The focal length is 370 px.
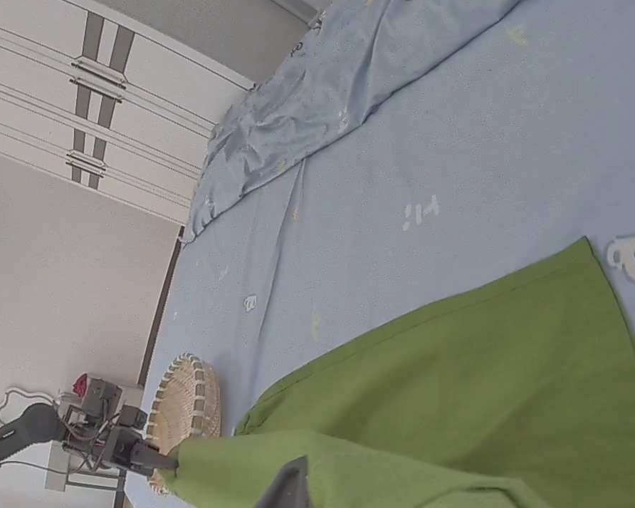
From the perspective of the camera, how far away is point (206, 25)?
121.4 cm

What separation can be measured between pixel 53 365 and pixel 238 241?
3029 millimetres

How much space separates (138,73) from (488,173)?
1.43 meters

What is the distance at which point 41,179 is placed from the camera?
262.9 cm

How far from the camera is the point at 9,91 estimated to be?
1.39 m

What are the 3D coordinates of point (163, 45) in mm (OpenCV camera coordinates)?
(-543, -736, 1156)

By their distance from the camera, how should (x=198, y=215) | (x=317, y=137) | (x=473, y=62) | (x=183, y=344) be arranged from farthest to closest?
(x=198, y=215) > (x=183, y=344) > (x=317, y=137) > (x=473, y=62)

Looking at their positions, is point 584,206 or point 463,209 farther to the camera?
point 463,209

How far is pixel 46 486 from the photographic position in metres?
2.38

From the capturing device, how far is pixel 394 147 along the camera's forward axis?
0.48 meters

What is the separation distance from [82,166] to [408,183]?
7.353 ft

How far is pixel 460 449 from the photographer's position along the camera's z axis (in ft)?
0.81

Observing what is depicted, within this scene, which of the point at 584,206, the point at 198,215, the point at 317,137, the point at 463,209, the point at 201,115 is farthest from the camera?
the point at 201,115

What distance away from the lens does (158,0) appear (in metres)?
1.12

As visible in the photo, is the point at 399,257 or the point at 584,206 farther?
the point at 399,257

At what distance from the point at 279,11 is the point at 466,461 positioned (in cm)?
172.5

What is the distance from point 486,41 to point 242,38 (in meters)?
1.17

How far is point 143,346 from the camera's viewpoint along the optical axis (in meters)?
3.14

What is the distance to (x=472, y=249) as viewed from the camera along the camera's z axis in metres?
0.33

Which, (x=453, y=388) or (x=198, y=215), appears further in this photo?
(x=198, y=215)

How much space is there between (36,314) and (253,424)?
321.8cm

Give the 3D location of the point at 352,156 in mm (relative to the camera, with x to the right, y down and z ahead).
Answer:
(54, -153, 571)

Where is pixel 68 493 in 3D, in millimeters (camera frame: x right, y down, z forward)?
(-2238, 2110, 2536)
